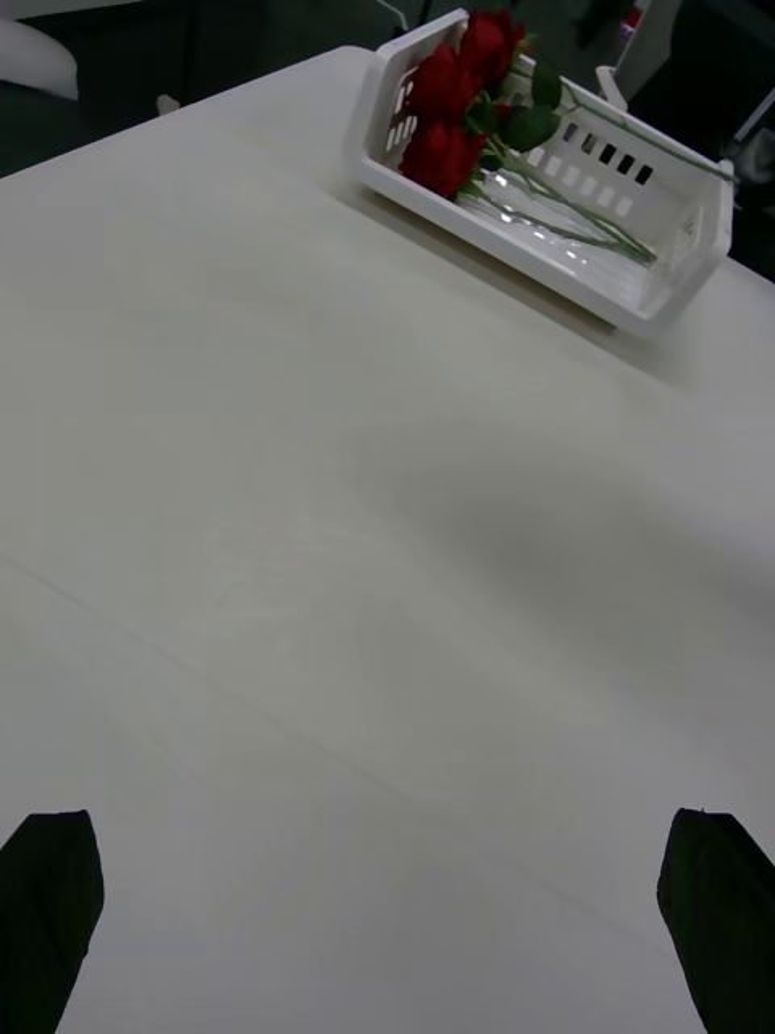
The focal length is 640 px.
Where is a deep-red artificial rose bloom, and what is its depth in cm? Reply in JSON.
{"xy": [443, 159], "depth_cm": 62.5}
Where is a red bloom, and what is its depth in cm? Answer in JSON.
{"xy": [488, 49], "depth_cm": 61.8}
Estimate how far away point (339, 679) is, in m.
0.341
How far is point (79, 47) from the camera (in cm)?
211.0
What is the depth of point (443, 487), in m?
0.447
